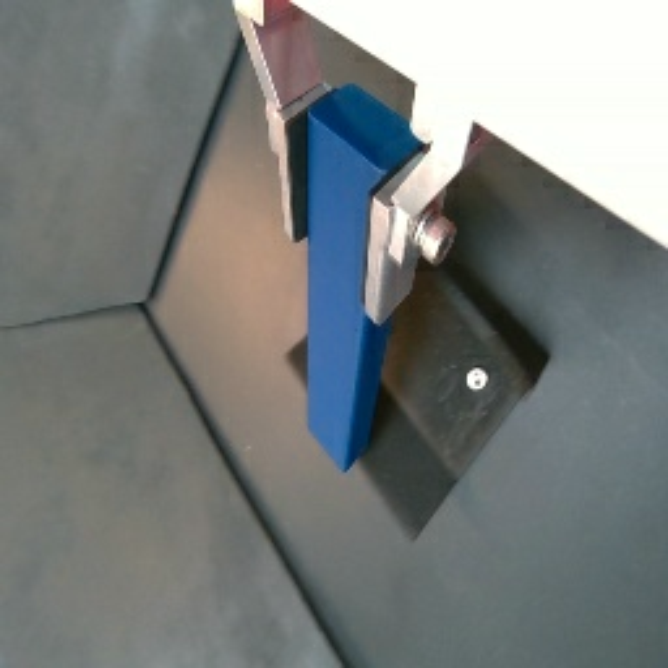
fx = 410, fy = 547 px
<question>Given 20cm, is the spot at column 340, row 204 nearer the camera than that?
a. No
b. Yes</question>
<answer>b. Yes</answer>
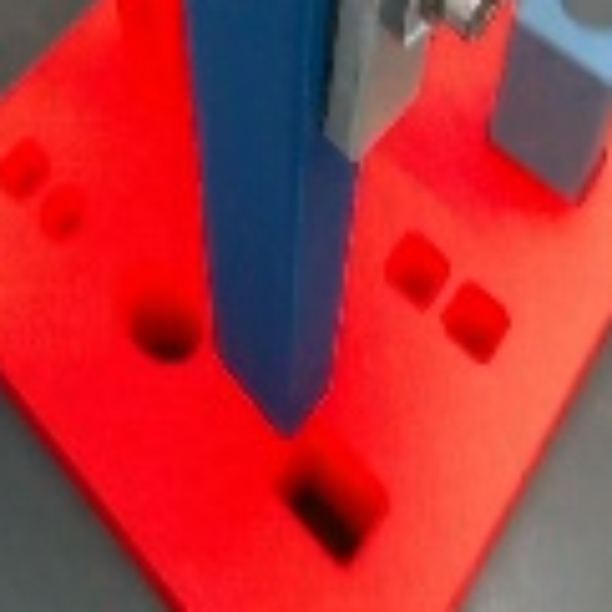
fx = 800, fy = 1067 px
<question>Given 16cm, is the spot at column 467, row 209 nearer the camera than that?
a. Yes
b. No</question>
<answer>b. No</answer>
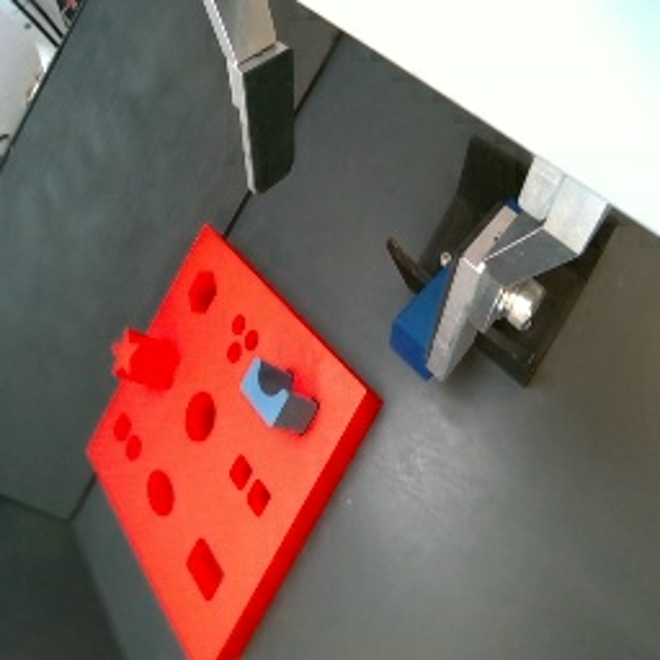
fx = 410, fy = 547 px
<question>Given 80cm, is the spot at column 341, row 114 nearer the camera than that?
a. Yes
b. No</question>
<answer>a. Yes</answer>
